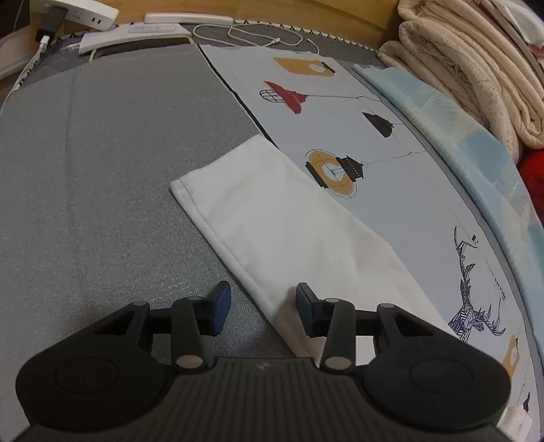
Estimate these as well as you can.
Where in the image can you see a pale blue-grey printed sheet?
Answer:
(343,112)
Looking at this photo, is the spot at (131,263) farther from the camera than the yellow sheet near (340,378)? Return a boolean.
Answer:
No yellow sheet in view, so I can't say.
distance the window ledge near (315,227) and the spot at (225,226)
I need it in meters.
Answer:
There isn't a window ledge in this view.
